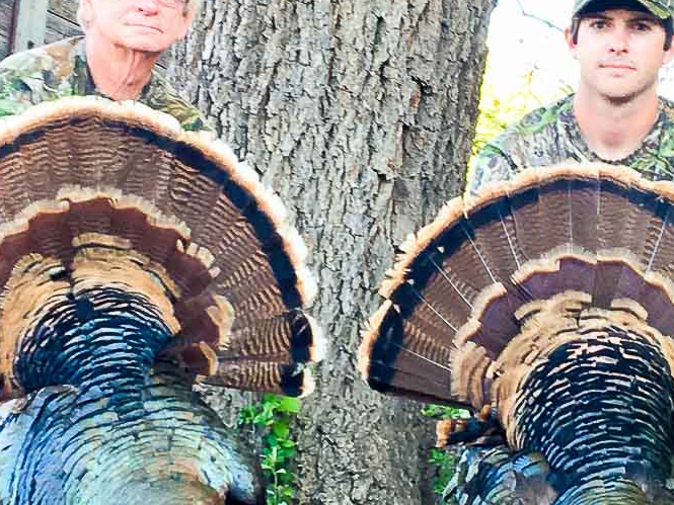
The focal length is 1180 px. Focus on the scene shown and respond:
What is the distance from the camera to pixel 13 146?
2571mm

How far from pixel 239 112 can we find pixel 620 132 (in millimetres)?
1154

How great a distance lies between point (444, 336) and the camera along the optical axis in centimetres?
294

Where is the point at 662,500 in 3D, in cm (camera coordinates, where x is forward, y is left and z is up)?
(247, -68, -52)

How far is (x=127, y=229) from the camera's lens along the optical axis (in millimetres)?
2818

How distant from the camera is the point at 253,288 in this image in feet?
9.62

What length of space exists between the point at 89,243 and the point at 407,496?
1.43m

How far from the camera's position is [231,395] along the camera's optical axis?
3609 mm

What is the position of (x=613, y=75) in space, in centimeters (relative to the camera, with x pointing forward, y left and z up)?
(325, -76, 48)

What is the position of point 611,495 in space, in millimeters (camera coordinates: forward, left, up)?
(2456, -575, -509)

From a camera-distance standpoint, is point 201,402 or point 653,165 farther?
point 653,165

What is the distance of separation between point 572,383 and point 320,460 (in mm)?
1089

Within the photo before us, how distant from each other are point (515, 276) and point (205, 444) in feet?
2.79

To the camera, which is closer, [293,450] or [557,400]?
[557,400]

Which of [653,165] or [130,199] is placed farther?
[653,165]

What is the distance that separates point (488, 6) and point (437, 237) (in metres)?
1.24

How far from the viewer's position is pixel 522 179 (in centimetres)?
277

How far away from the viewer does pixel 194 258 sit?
2.89 m

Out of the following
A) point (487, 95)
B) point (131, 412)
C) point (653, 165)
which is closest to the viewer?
point (131, 412)

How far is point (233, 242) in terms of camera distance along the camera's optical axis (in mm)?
2882

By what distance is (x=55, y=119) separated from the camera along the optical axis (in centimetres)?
258

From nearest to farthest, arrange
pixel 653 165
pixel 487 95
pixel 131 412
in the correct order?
pixel 131 412 → pixel 653 165 → pixel 487 95

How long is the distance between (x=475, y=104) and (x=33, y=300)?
170 centimetres
